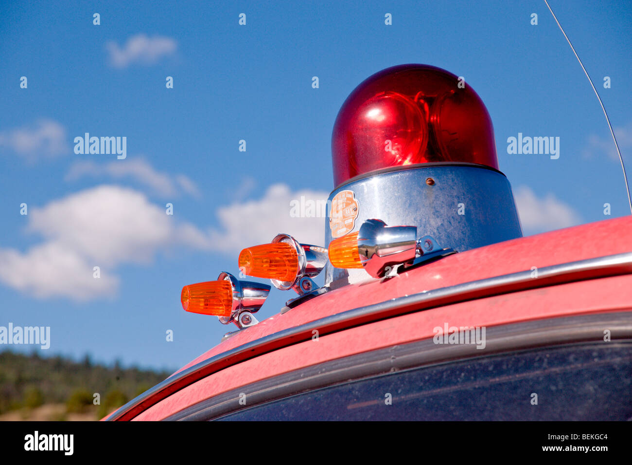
The span of the manufacturer sticker at (343, 213) along its longest direction is 58 mm.
The overall length of the red glass dome at (411, 122) works out to 190 mm.
In the real scene, the orange lens at (270, 261) and the red glass dome at (411, 122) are separated by 243 mm, point to point.
The real-world length of the orange lens at (270, 261) comes to approximately 66 mm.
